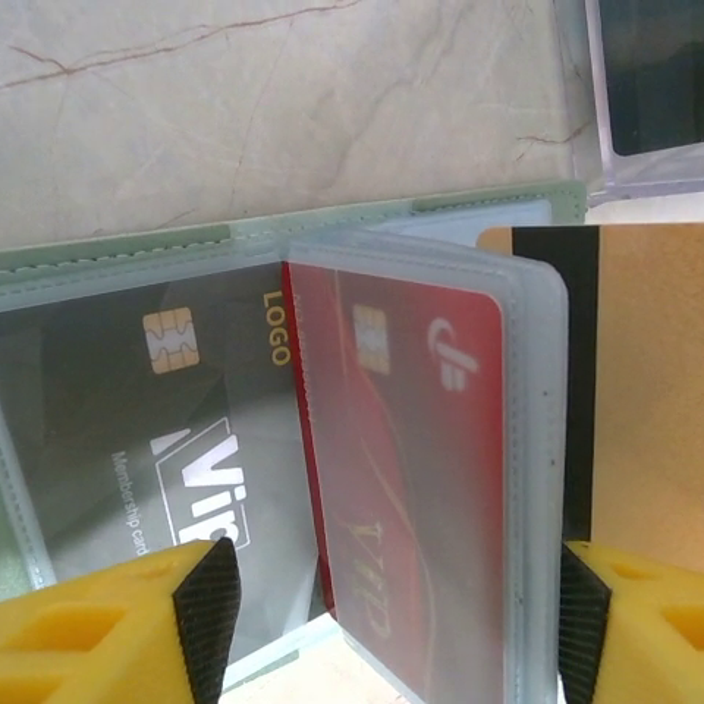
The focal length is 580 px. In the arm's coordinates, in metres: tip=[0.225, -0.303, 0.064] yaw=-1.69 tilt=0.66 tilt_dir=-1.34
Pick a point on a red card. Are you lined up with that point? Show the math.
Red card: pixel (411, 486)
Spot straight below the gripper: (285, 484)
Offset right in the image ≈ 0.006 m
Offset up in the image ≈ 0.012 m
Image right, in the arm's axes = (cos(yaw), sin(yaw)) = (cos(-1.69), sin(-1.69)) = (-0.119, -0.993)
Image up, in the arm's axes = (-sin(yaw), cos(yaw)) = (0.993, -0.119)
Move = offset right × image right + offset up × image up = 0.006 × (-0.119, -0.993) + 0.012 × (0.993, -0.119) = (0.011, -0.007) m
New position = tip + move = (0.225, -0.303) + (0.011, -0.007) = (0.236, -0.310) m
Distance to move = √(0.011² + (-0.007)²) = 0.013 m
Lined up (within 0.02 m)? 0.013 < 0.02, so yes
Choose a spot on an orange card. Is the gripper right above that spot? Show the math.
Orange card: pixel (690, 368)
Spot straight below the gripper: (285, 484)
Offset right in the image ≈ 0.031 m
Offset up in the image ≈ 0.034 m
Image right, in the arm's axes = (cos(yaw), sin(yaw)) = (cos(-1.69), sin(-1.69)) = (-0.119, -0.993)
Image up, in the arm's axes = (-sin(yaw), cos(yaw)) = (0.993, -0.119)
Move = offset right × image right + offset up × image up = 0.031 × (-0.119, -0.993) + 0.034 × (0.993, -0.119) = (0.030, -0.035) m
New position = tip + move = (0.225, -0.303) + (0.030, -0.035) = (0.255, -0.338) m
Distance to move = √(0.030² + (-0.035)²) = 0.046 m
Lined up (within 0.02 m)? 0.046 ≥ 0.02, so no
